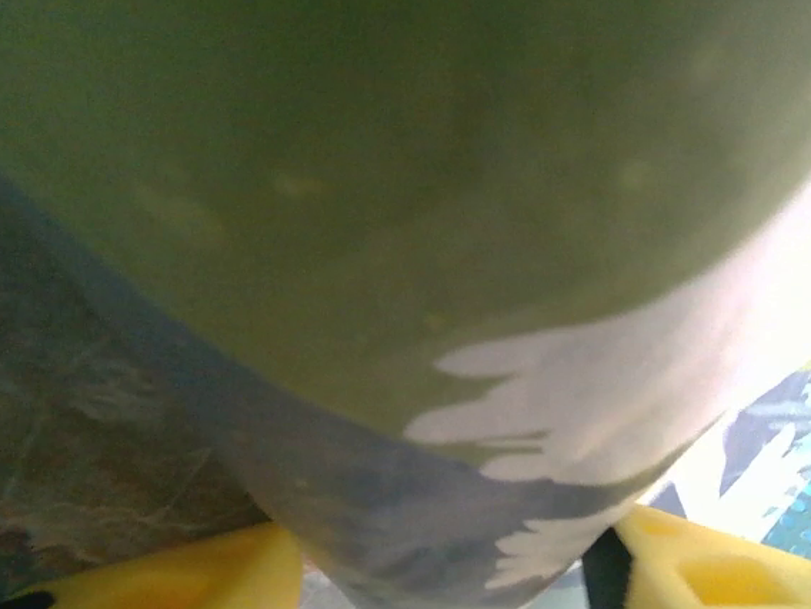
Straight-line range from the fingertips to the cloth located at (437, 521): 3.0 centimetres.
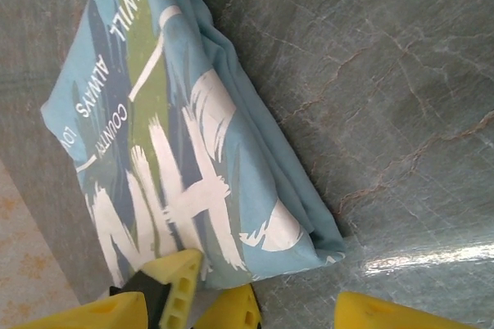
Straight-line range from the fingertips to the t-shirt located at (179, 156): 12.2 centimetres.
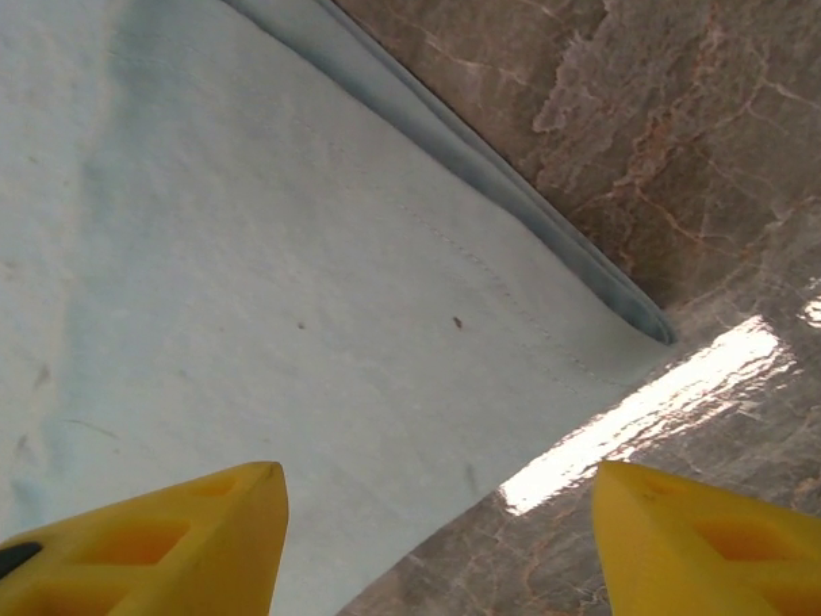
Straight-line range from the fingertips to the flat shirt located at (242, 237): 9.1 centimetres.
